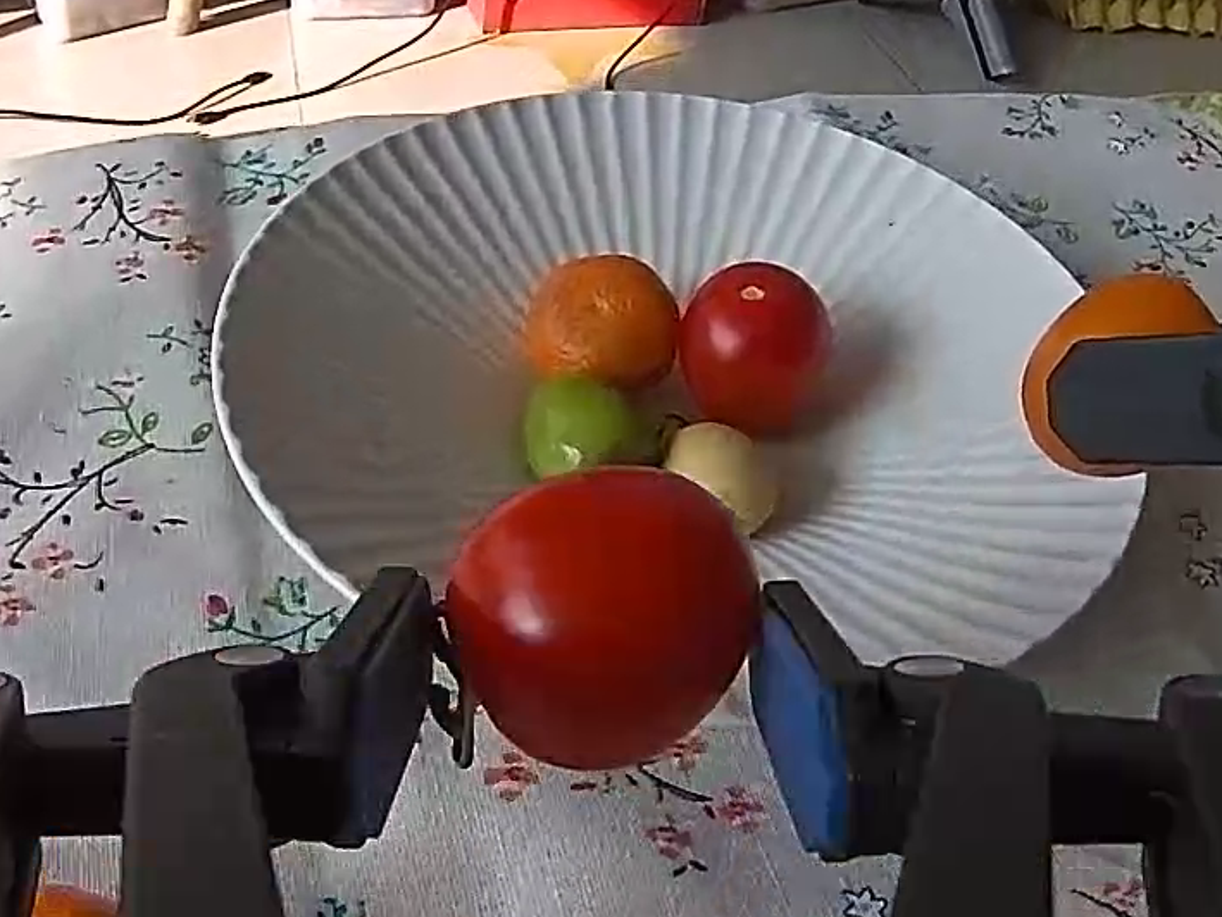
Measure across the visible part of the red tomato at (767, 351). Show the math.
Actual size ~ 3.5 cm
Edge pixels: (683, 318), (821, 372)
Size in the image = sqrt((821 - 683)**2 + (372 - 318)**2) = 148 px
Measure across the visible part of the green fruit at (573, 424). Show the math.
Actual size ~ 2.7 cm
Edge pixels: (523, 432), (644, 414)
Size in the image = sqrt((644 - 523)**2 + (432 - 414)**2) = 122 px
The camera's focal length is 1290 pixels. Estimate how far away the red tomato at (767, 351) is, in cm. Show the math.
Distance = focal length * actual size / size in the image = 1290 * 3.5 / 148 = 30.5 cm
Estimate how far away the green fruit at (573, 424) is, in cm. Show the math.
Distance = focal length * actual size / size in the image = 1290 * 2.7 / 122 = 28.5 cm
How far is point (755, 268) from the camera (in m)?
0.30
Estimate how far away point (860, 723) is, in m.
0.11
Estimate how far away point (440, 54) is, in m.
1.17
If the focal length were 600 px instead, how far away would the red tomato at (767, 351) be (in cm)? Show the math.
Distance = focal length * actual size / size in the image = 600 * 3.5 / 148 = 14.2 cm
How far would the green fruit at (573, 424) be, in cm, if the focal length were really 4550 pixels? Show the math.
Distance = focal length * actual size / size in the image = 4550 * 2.7 / 122 = 100.7 cm
